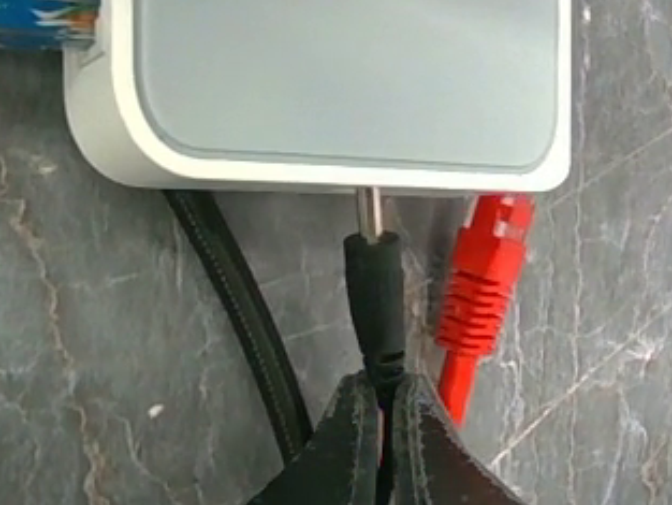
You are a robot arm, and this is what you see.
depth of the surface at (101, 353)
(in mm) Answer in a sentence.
From where the picture was taken, the surface at (101, 353) is about 139 millimetres away.

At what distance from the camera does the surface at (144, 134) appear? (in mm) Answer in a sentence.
The surface at (144, 134) appears at a camera distance of 107 millimetres.

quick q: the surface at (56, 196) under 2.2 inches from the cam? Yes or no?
No

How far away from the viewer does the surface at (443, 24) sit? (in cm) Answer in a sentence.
Along the camera's viewing axis, the surface at (443, 24) is 12.4 centimetres out.

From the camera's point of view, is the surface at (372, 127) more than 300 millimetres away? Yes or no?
No

